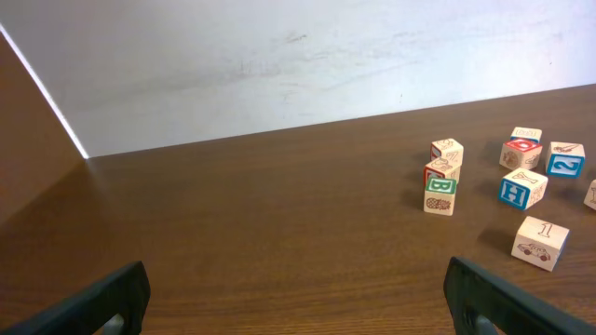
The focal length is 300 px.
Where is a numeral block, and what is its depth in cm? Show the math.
Position in the image: (565, 157)
Edge pixels: (563, 175), (567, 143)
Size in pixels = sqrt((567 - 563)^2 + (175 - 143)^2) = 32 px
Actual size: about 3.9 cm
Depth = focal length * actual size / size in pixels = 300 * 3.9 / 32 = 36.6 cm
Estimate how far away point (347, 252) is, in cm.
32.2
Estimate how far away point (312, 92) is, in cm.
59.2
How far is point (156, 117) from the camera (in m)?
0.63
